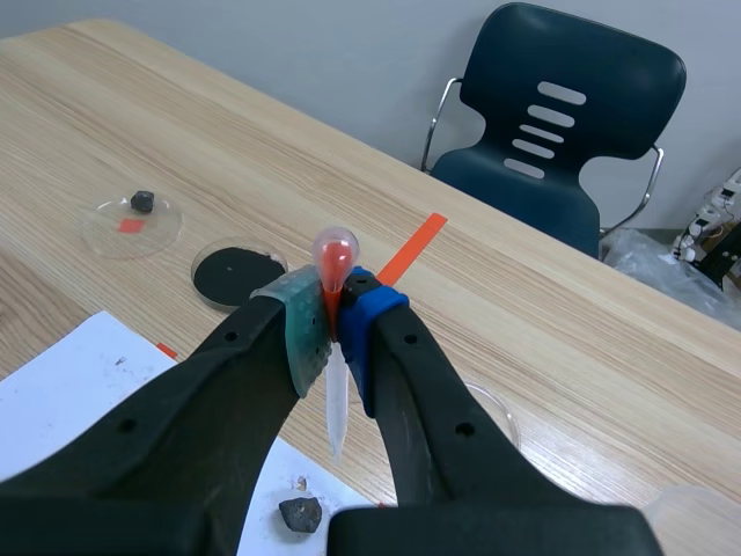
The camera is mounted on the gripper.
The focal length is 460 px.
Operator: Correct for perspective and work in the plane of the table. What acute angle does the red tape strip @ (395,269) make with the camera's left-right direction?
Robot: 58 deg
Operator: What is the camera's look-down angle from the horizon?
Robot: 48 deg
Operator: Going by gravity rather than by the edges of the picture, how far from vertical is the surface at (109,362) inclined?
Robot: 89 deg
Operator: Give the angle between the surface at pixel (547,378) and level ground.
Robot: 0 deg
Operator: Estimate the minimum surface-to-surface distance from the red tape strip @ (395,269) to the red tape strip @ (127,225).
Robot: 0.241 metres
